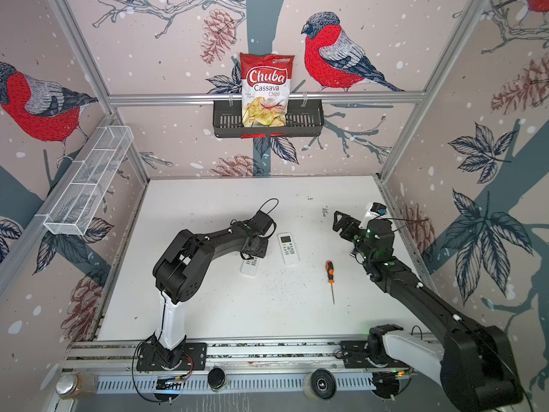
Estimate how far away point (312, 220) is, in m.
1.075
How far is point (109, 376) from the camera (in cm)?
72.0
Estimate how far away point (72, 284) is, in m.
0.785
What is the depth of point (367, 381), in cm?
70.6
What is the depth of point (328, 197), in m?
1.160
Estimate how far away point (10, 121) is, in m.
0.601
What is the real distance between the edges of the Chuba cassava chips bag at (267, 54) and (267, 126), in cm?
23.4
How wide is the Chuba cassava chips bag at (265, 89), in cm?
16.6
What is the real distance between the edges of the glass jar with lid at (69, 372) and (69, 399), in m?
0.059
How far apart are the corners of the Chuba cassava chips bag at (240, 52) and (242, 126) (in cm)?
23.8
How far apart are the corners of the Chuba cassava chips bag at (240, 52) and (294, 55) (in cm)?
18.2
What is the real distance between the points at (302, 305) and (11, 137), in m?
0.940
